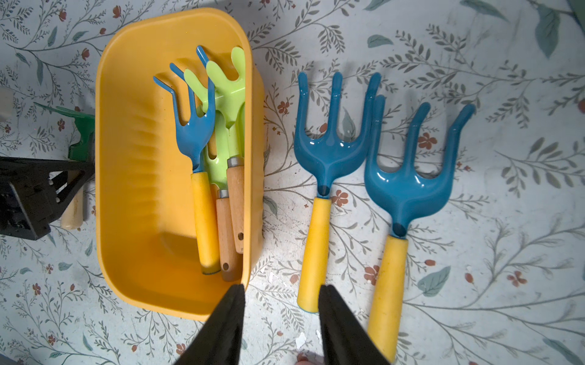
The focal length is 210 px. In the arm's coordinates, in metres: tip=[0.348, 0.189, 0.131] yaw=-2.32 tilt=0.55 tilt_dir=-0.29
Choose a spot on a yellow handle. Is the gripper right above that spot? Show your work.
Yellow handle: at (313, 271)
Where the gripper would land: (314, 238)
Offset right in the picture ≈ 0.000 m
Offset up in the picture ≈ -0.029 m
Picture right, in the arm's axes = (cos(yaw), sin(yaw)) = (cos(-2.32), sin(-2.32)) = (-0.681, -0.732)
Picture up, in the arm's axes = (-sin(yaw), cos(yaw)) = (0.732, -0.681)
Move = offset right * picture right + offset up * picture up = 0.000 * (-0.681, -0.732) + (-0.029) * (0.732, -0.681) = (-0.021, 0.020) m
New position = tip + move = (0.348, 0.189) + (-0.021, 0.020) = (0.327, 0.209) m
Length of the move = sqrt((-0.021)^2 + 0.020^2) = 0.029 m
Lined up (within 0.02 m)? 0.029 >= 0.02, so no
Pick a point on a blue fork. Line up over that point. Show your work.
Blue fork: at (330, 157)
Where the gripper would land: (314, 238)
Offset right in the picture ≈ 0.015 m
Offset up in the picture ≈ 0.074 m
Picture right, in the arm's axes = (cos(yaw), sin(yaw)) = (cos(-2.32), sin(-2.32)) = (-0.681, -0.732)
Picture up, in the arm's axes = (-sin(yaw), cos(yaw)) = (0.732, -0.681)
Move = offset right * picture right + offset up * picture up = 0.015 * (-0.681, -0.732) + 0.074 * (0.732, -0.681) = (0.044, -0.061) m
New position = tip + move = (0.348, 0.189) + (0.044, -0.061) = (0.392, 0.128) m
Length of the move = sqrt(0.044^2 + (-0.061)^2) = 0.075 m
Lined up to begin with (within 0.02 m)? 0.075 >= 0.02, so no
